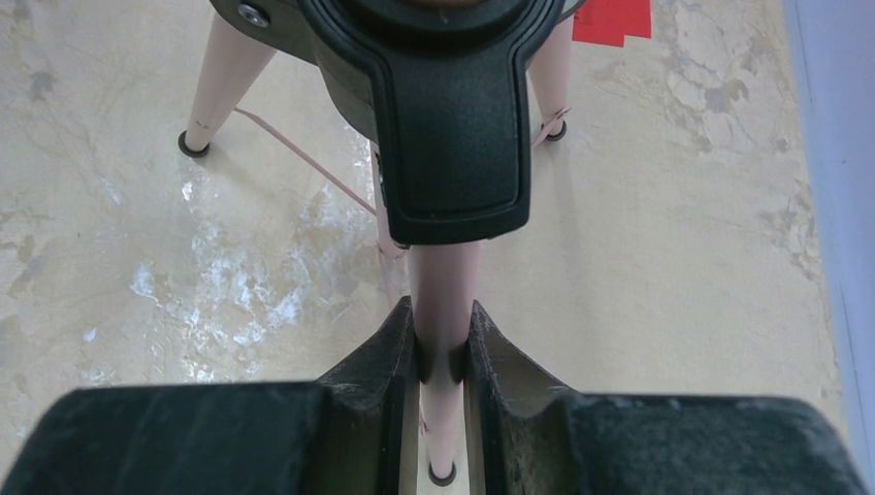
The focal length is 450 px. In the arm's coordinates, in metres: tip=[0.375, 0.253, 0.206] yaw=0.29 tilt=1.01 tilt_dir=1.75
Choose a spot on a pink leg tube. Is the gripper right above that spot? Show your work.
Pink leg tube: pixel (442, 267)
Spot straight below the gripper: (395, 335)
Gap right in the picture ≈ -0.009 m (measured parallel to the ground, though from here the point appears right of the landing spot)
Gap up in the picture ≈ 0.012 m
Picture right, in the arm's axes = (cos(yaw), sin(yaw)) = (cos(0.29), sin(0.29)) = (0.958, 0.286)
Picture up, in the arm's axes = (-sin(yaw), cos(yaw)) = (-0.286, 0.958)
Move = gap right × picture right + gap up × picture up = -0.009 × (0.958, 0.286) + 0.012 × (-0.286, 0.958) = (-0.012, 0.009) m
Target = tip + move = (0.375, 0.253) + (-0.012, 0.009) = (0.363, 0.262) m
Distance to move = √((-0.012)² + 0.009²) = 0.015 m
Lined up (within 0.02 m)? 0.015 < 0.02, so yes
